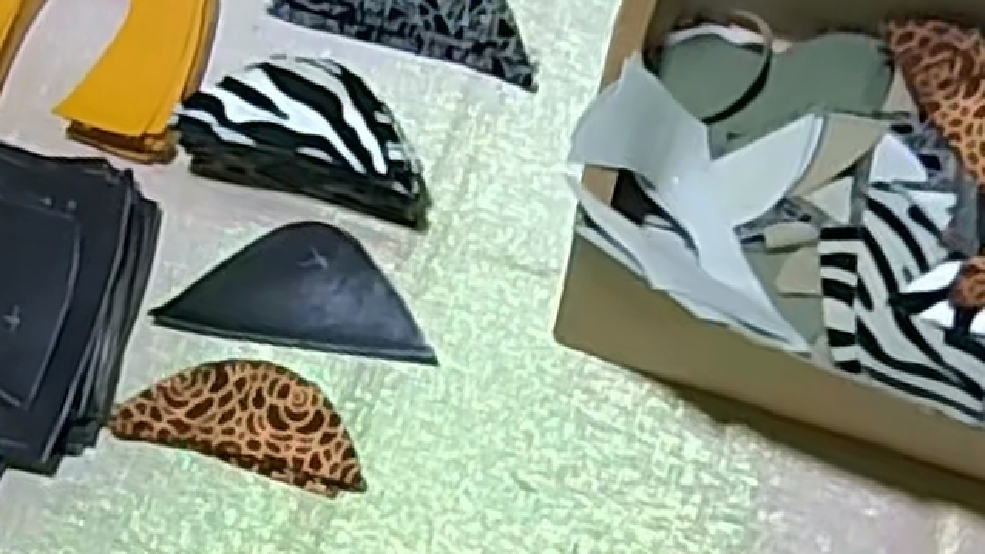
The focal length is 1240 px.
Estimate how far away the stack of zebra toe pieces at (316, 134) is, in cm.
61.1
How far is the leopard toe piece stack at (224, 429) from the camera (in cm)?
57.3
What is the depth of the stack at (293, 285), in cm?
60.7
